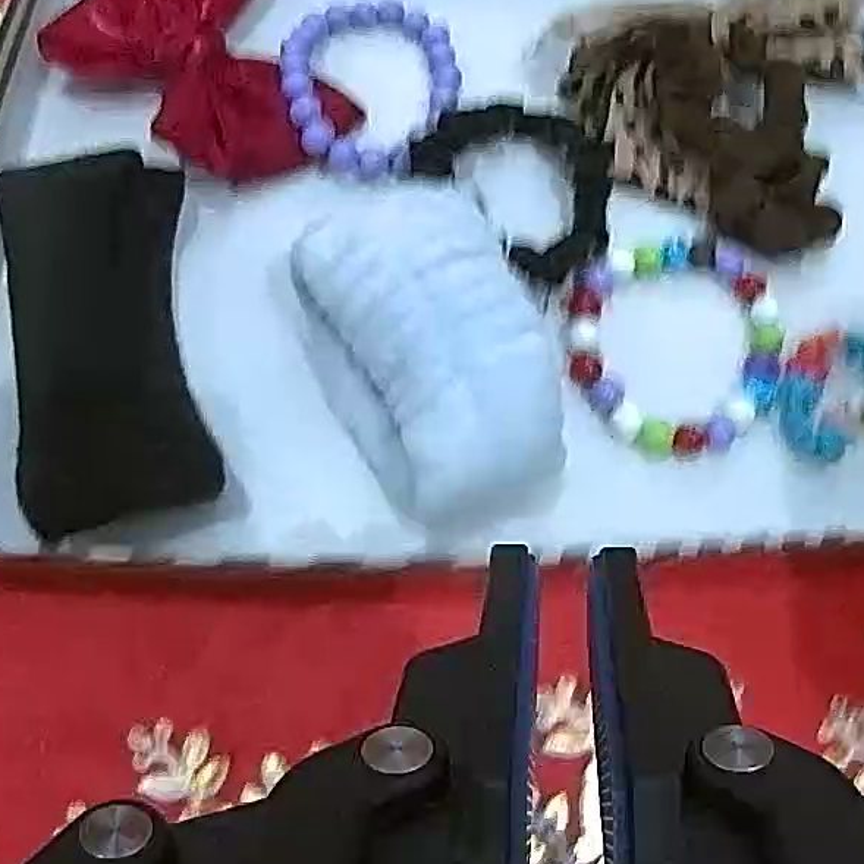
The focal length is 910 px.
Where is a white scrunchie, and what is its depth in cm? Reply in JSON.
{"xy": [432, 352], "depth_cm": 20.9}
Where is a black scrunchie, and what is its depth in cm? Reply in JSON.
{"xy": [473, 128], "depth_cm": 26.4}
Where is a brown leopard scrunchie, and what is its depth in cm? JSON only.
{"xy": [700, 94], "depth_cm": 27.5}
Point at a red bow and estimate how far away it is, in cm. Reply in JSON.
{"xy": [163, 28], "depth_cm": 24.6}
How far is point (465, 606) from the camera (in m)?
0.23
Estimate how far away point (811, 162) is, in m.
0.28
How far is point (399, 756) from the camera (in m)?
0.08
